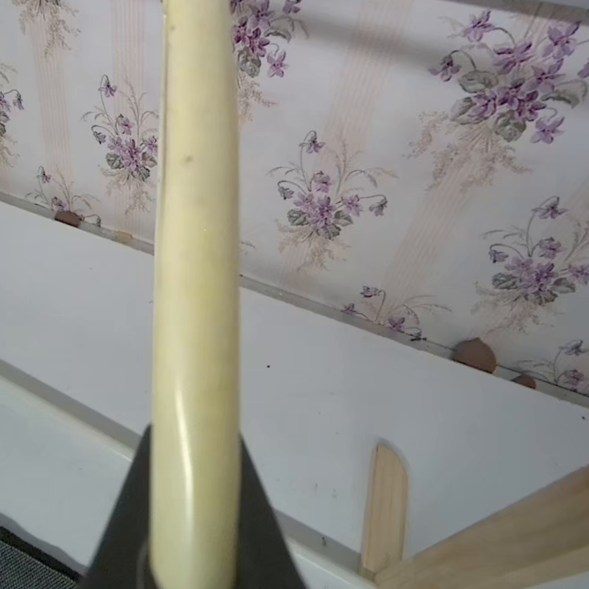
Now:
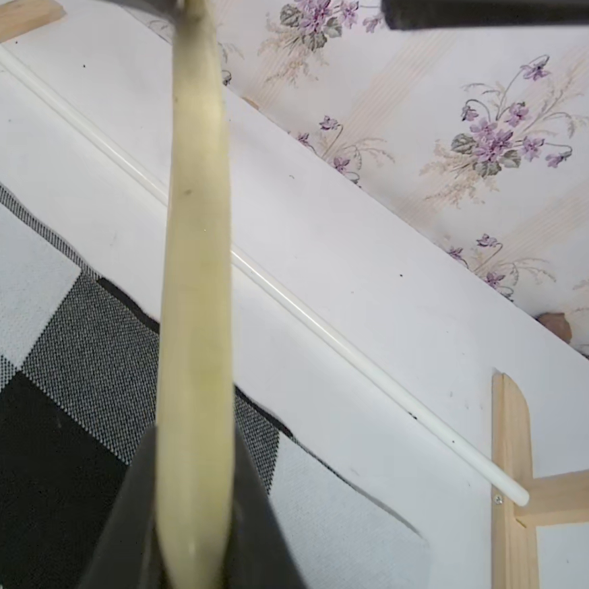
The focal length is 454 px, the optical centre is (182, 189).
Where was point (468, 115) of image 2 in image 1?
[286, 194]
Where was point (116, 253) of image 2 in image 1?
out of view
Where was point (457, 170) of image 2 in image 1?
[306, 239]
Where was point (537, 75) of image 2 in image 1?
[316, 147]
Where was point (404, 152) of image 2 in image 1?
[257, 237]
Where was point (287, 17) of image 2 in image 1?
[113, 163]
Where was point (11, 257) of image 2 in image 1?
out of view
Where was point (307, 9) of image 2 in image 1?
[122, 152]
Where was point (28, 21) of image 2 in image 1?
out of view
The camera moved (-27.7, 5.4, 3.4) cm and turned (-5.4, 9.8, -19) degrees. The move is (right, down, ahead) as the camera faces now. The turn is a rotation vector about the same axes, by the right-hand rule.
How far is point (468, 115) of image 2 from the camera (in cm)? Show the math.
Match in image 1: (286, 194)
Lens distortion: small
Without the rotation = (286, 194) rotated by (5.4, -9.8, 19) degrees = (208, 172)
Shift in x = 208 − 468 = -260 px
Pixels from centre = 208 − 182 = 26 px
Depth = (focal length × move right − pixels from centre × move ahead) ÷ shift = (454 × (-27.7) − 26 × 3.4) ÷ (-260) = (-12575.8 − 88.4) ÷ (-260) = -12664.2 ÷ (-260) = 48.7 cm
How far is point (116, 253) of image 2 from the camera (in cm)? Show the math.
Match in image 1: out of view, so can't triangulate
Depth ≈ 35.1 cm
